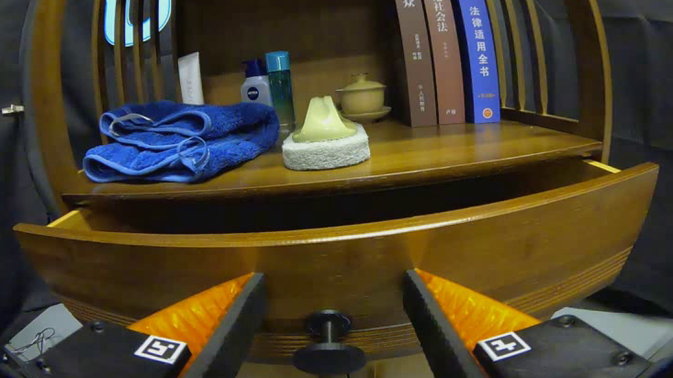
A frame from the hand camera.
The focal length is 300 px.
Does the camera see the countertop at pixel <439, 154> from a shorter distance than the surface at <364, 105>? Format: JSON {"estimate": true}
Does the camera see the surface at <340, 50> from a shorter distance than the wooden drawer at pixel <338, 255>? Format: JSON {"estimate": false}
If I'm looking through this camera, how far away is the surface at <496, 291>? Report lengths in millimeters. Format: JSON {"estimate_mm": 163}
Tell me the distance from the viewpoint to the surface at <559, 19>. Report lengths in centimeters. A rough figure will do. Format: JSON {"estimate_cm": 54}
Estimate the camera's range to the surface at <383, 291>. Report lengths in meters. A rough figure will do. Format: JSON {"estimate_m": 0.16}
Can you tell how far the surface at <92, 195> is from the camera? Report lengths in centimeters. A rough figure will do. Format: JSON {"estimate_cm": 21}
